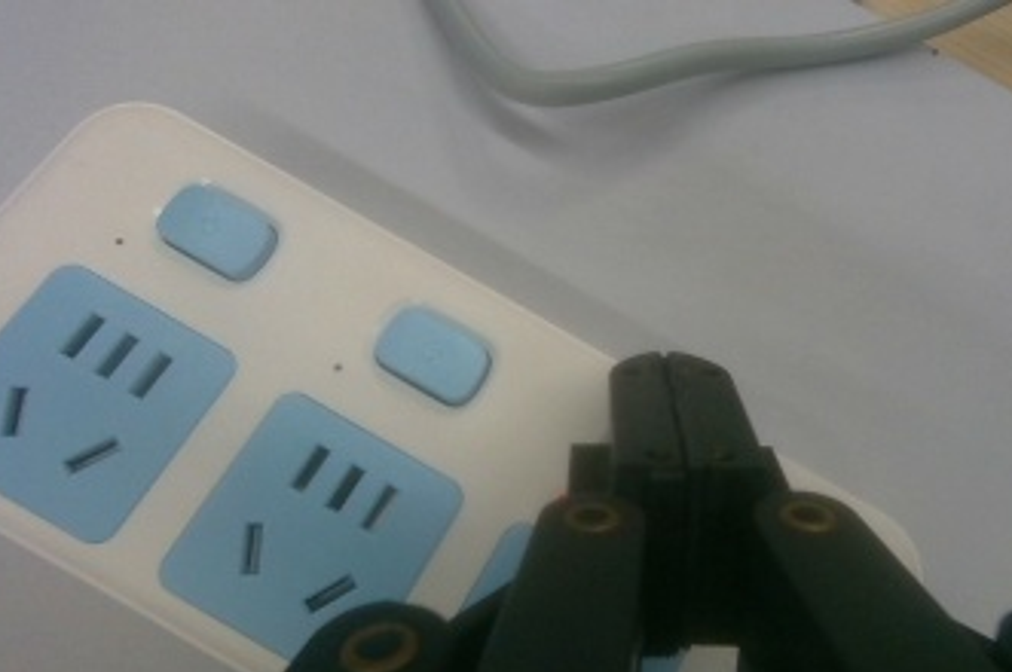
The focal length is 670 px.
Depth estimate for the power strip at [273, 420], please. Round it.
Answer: about 10 centimeters
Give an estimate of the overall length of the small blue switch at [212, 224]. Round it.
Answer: about 2 centimeters
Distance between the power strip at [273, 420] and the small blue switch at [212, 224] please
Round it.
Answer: about 3 centimeters
